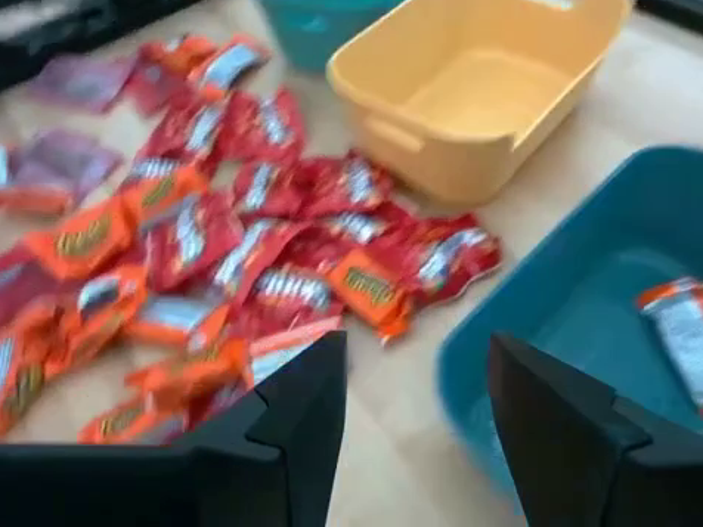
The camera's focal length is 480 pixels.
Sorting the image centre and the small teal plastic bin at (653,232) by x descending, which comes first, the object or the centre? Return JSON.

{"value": "the object"}

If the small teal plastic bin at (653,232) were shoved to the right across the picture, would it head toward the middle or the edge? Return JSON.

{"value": "the edge"}

